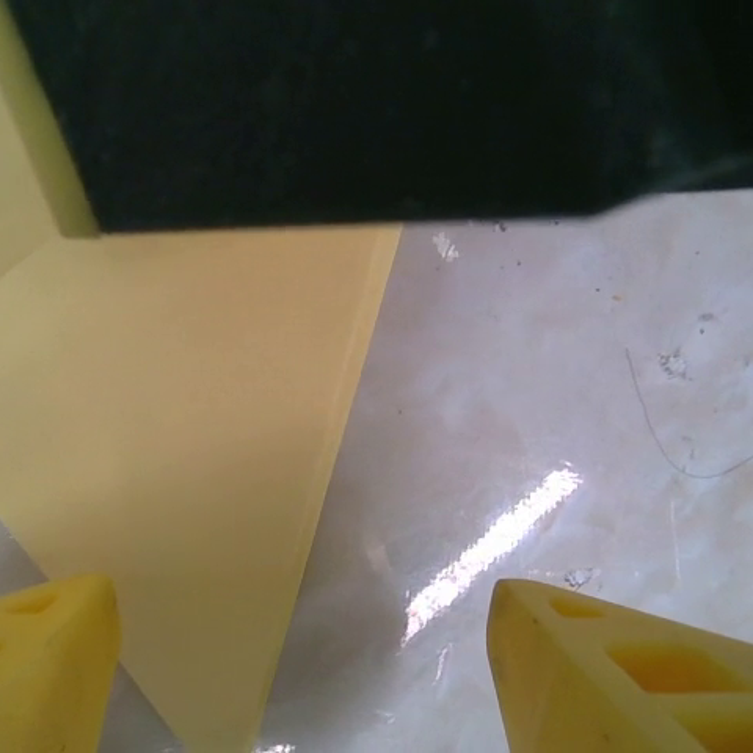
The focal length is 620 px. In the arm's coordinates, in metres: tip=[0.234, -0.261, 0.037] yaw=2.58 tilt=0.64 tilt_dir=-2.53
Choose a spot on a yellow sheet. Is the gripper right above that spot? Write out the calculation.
Yellow sheet: pixel (141, 396)
Where the gripper would land: (269, 578)
Offset right in the image ≈ -0.025 m
Offset up in the image ≈ 0.034 m
Image right, in the arm's axes = (cos(yaw), sin(yaw)) = (cos(2.58), sin(2.58)) = (-0.846, 0.533)
Image up, in the arm's axes = (-sin(yaw), cos(yaw)) = (-0.533, -0.846)
Move = offset right × image right + offset up × image up = -0.025 × (-0.846, 0.533) + 0.034 × (-0.533, -0.846) = (0.003, -0.042) m
New position = tip + move = (0.234, -0.261) + (0.003, -0.042) = (0.237, -0.303) m
Distance to move = √(0.003² + (-0.042)²) = 0.042 m
Lined up (within 0.02 m)? 0.042 ≥ 0.02, so no
